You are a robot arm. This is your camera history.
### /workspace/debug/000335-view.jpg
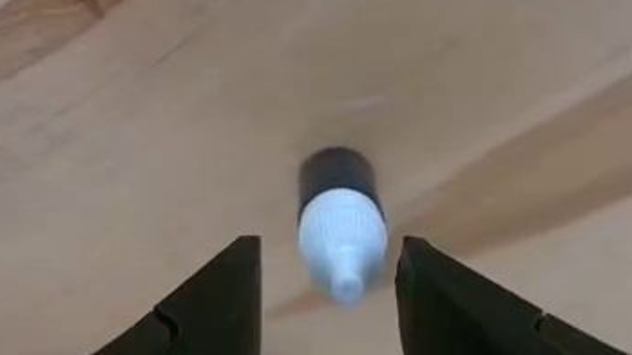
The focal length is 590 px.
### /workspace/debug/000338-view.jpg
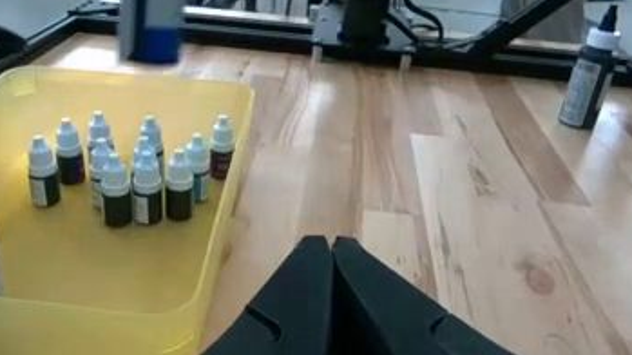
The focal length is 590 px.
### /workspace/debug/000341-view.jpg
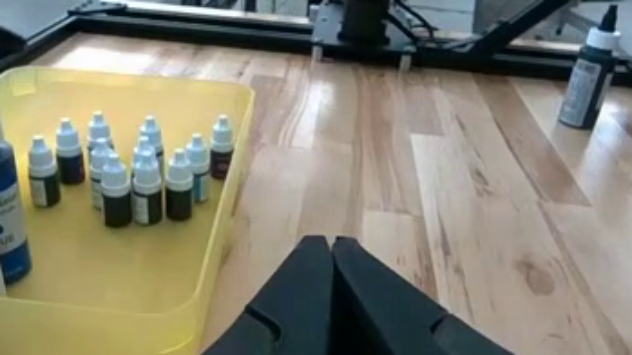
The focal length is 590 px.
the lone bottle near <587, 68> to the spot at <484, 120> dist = 106 mm
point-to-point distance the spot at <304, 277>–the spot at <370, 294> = 10 mm
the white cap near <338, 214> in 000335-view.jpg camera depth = 117 mm
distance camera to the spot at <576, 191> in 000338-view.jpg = 480 mm
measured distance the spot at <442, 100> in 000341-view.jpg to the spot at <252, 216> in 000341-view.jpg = 314 mm
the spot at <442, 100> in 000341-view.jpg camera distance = 633 mm
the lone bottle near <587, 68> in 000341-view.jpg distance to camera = 573 mm
